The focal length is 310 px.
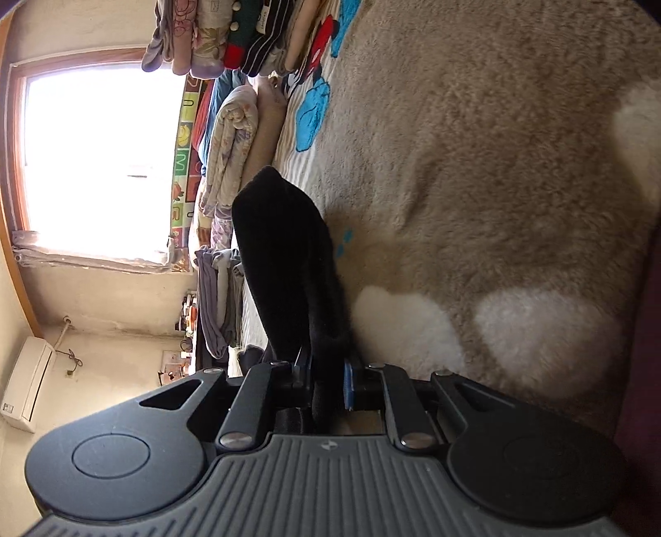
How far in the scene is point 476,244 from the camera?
8.9cm

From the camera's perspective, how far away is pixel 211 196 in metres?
0.53

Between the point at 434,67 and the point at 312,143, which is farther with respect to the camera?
the point at 312,143

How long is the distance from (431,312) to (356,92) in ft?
0.46

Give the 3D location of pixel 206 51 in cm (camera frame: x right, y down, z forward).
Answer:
(-16.6, -31.3, 31.3)

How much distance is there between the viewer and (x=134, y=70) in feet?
4.22

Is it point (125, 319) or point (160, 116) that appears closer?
point (160, 116)

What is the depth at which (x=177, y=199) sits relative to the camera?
175.0cm

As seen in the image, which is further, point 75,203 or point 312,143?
point 75,203

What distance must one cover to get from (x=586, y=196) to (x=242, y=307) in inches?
28.90

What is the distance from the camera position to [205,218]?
1.52 m

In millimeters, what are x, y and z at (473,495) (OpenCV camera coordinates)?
(24, 36, 38)

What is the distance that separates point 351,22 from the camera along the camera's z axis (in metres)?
0.17

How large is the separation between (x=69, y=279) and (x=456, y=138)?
2.72m

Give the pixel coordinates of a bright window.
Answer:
[95,157]

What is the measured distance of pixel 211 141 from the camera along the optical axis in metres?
0.44

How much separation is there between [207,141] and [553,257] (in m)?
1.46

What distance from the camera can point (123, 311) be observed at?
2185mm
